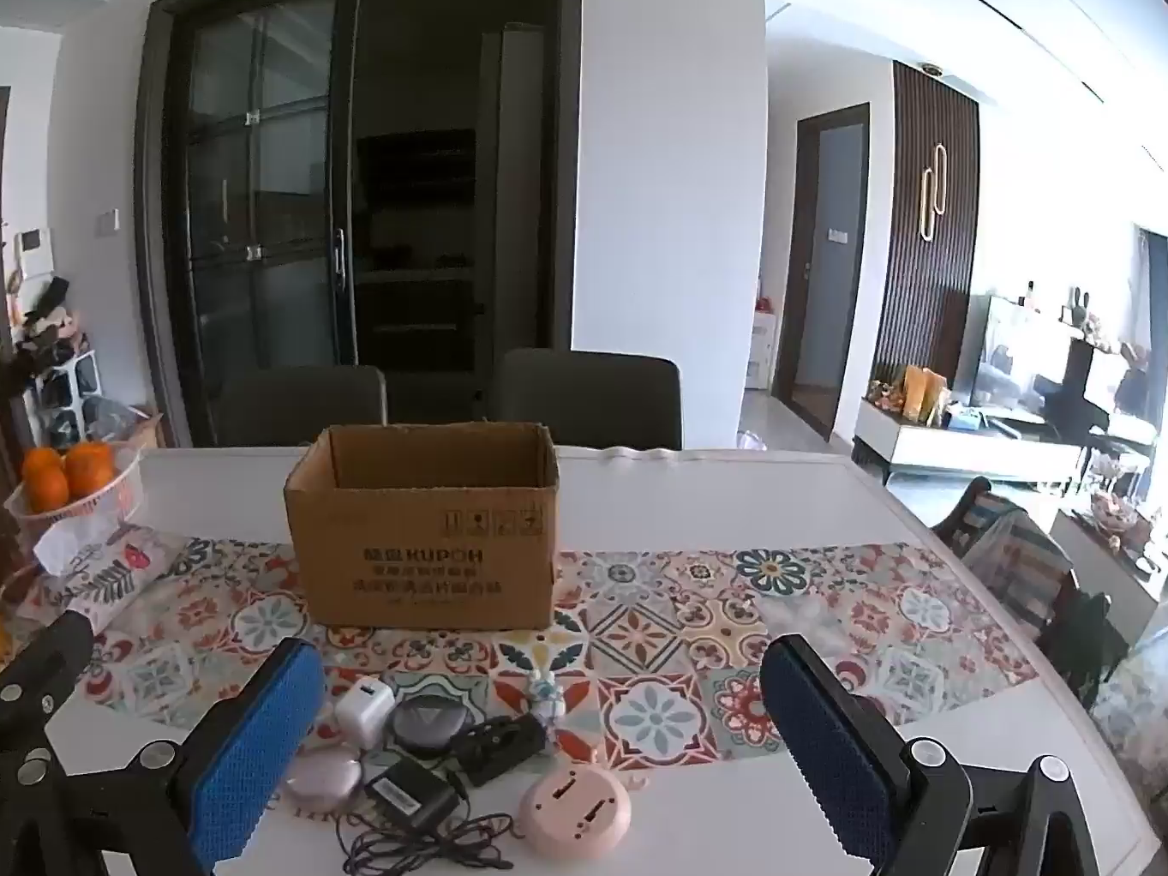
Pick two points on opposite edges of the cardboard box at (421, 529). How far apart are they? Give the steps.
Real span ~ 20.5 cm
Edges: (421, 425), (421, 627)
Span in pixels = 627 - 425 = 202 px
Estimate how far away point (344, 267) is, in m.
1.578
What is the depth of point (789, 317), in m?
3.523
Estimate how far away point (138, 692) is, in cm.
37.1
